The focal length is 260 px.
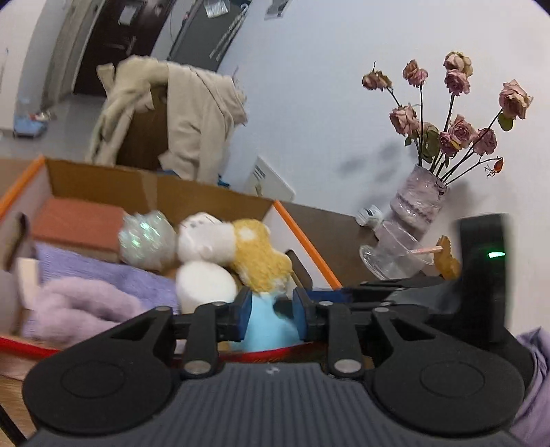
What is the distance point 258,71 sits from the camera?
1.625 metres

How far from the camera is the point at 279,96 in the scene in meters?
1.365

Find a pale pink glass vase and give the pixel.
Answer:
(419,203)

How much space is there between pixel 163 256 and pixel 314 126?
3.475 ft

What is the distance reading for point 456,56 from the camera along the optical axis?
38.0 centimetres

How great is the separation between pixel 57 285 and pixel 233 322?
0.095m

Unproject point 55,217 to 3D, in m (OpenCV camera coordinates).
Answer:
(-0.224, -0.012, 0.192)

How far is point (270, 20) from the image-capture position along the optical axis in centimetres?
159.2

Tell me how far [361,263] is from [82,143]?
254.2cm

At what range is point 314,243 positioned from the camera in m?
0.486

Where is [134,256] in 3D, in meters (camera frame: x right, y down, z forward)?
(-0.132, 0.026, 0.217)

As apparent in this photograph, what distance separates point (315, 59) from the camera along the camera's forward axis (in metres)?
1.145

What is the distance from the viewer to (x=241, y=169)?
1630 millimetres

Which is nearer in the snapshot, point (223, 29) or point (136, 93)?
point (136, 93)

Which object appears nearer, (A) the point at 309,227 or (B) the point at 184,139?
(A) the point at 309,227

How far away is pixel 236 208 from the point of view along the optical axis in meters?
0.362

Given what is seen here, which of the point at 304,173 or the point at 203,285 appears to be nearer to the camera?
the point at 203,285

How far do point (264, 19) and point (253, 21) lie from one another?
0.264 metres
